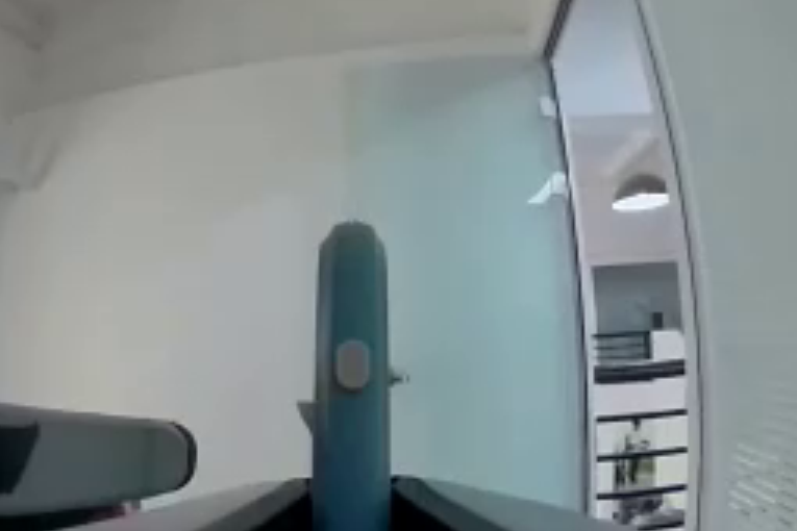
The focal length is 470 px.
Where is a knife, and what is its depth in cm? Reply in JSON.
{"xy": [351, 432], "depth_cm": 9.6}
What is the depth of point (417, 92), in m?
2.04
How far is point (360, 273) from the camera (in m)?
0.11
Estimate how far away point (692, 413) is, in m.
0.82
